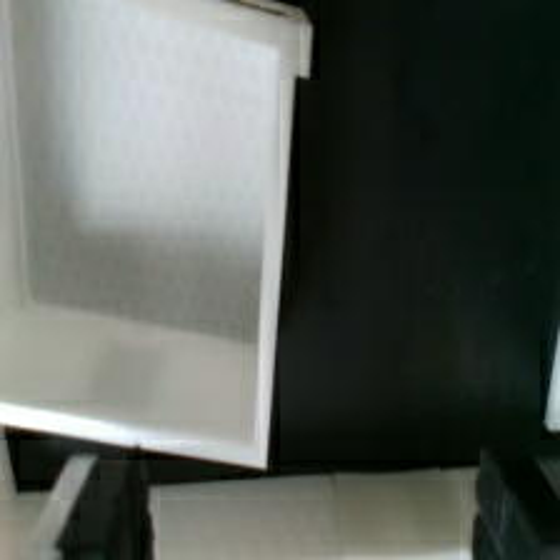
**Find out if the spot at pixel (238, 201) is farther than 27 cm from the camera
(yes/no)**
No.

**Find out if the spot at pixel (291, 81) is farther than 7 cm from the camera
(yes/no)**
Yes.

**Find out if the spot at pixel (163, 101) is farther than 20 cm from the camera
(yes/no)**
No.

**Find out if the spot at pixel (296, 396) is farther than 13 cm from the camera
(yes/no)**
Yes.

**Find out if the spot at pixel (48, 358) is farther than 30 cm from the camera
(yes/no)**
No.

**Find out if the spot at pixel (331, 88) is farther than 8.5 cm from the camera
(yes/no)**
Yes.

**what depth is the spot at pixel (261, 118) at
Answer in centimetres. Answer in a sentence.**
The spot at pixel (261, 118) lies at roughly 15.4 cm from the camera.

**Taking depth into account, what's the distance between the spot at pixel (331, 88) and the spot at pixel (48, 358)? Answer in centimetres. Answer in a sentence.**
The Euclidean distance from the spot at pixel (331, 88) to the spot at pixel (48, 358) measures 12.1 cm.

